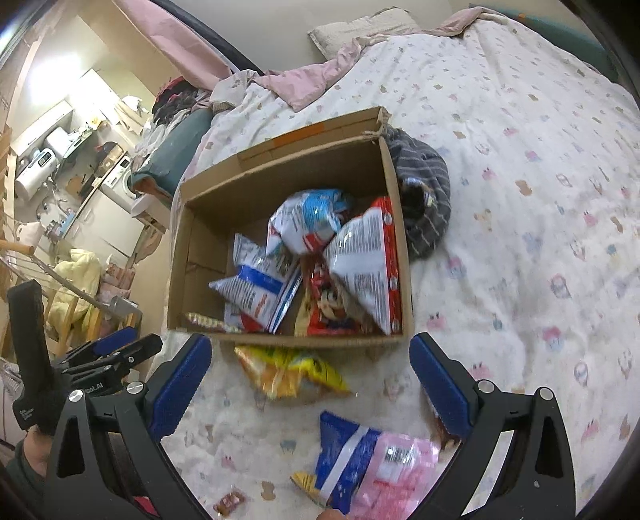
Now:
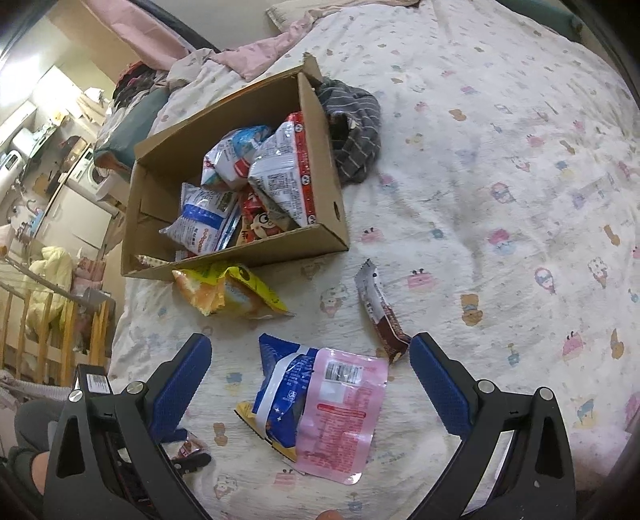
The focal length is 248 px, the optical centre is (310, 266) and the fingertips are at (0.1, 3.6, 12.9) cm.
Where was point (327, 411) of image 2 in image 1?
[382, 487]
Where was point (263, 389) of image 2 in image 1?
[323, 464]
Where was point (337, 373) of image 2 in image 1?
[395, 456]
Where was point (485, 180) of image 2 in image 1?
[546, 271]
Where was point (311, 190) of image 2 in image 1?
[398, 295]
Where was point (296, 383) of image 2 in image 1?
[359, 465]
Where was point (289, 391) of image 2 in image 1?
[352, 472]
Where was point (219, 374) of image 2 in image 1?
[270, 439]
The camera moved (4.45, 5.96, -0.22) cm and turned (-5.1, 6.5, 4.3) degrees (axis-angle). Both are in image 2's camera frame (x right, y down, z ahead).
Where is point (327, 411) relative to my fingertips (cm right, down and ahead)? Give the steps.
In image 1: (382, 487)
Lens distortion: too large to triangulate
Estimated depth ≈ 16.4 cm
Right of the camera ≈ 1.3 cm
Down from the camera ≈ 11.0 cm
Offset = (right, down, depth) − fingertips = (1.3, 11.0, 16.4) − (0.1, 3.6, 12.9) = (1.2, 7.4, 3.5) cm
If I closed now, would that point be between the fingertips? no
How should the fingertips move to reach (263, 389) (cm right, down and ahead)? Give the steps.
In image 1: (323, 464)
Lens distortion: too large to triangulate
Estimated depth ≈ 17.3 cm
Right of the camera ≈ -3.7 cm
Down from the camera ≈ 9.5 cm
Offset = (right, down, depth) − fingertips = (-3.7, 9.5, 17.3) − (0.1, 3.6, 12.9) = (-3.8, 5.9, 4.4) cm
If I closed now, would that point be between the fingertips? no
